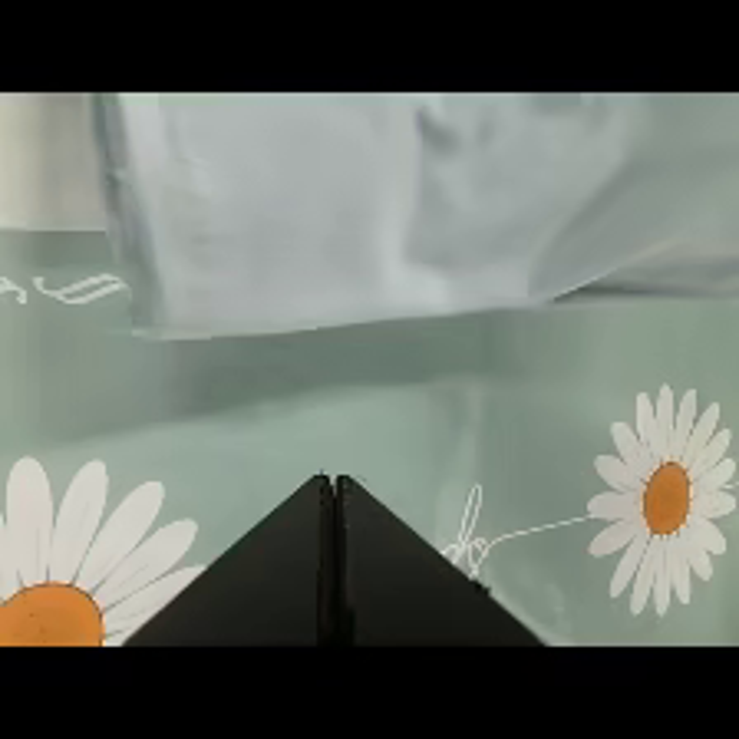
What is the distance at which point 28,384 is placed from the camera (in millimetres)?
255

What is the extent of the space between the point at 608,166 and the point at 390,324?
149 millimetres

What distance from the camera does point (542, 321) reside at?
0.37m

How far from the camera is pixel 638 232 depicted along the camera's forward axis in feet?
1.31

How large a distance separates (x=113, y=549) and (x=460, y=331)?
0.553ft

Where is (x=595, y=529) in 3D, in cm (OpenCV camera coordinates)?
(12.6, 7.4, 39.7)

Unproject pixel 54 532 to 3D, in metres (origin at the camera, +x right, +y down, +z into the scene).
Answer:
(-0.096, 0.050, 0.261)

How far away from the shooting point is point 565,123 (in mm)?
369

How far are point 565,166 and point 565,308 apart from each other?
0.07 m

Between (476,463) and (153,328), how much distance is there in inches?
6.22

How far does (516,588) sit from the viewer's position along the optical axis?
37.0cm

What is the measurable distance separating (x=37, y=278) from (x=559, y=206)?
9.29 inches

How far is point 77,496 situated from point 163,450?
33 millimetres

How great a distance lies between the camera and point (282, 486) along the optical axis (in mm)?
304

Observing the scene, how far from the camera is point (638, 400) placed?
16.05 inches

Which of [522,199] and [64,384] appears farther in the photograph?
[522,199]

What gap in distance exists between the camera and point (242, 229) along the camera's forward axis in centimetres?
29.0

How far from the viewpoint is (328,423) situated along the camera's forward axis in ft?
1.03

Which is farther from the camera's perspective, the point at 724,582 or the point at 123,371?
the point at 724,582

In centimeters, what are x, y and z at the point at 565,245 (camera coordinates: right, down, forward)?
(10.5, -6.5, 37.5)
